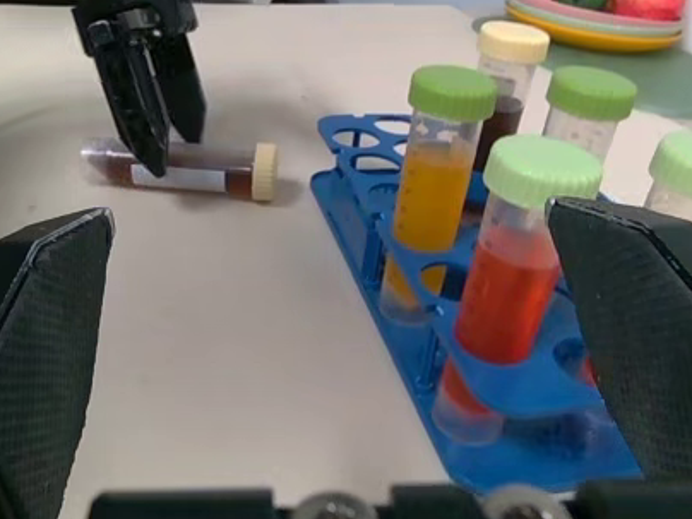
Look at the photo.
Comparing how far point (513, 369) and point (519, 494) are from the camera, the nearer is point (519, 494).
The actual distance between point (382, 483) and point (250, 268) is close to 0.132 m.
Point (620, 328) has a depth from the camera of 0.088 m.
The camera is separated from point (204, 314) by 0.305 m.
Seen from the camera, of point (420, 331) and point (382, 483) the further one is point (420, 331).
